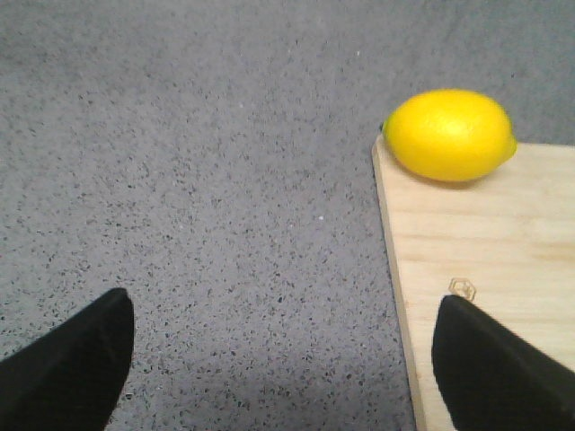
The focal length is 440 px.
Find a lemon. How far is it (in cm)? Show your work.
Location: (447, 134)
Endpoints: (434, 90), (464, 180)
Span in the image = sqrt((464 - 434)^2 + (180 - 90)^2) = 95 px
True span ≈ 6.7 cm
Depth = focal length * true span / span in the image = 440 * 6.7 / 95 = 31.0 cm
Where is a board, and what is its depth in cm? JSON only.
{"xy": [490, 240], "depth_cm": 31.5}
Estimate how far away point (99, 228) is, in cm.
30.8
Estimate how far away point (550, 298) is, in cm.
29.3
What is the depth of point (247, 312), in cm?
28.5
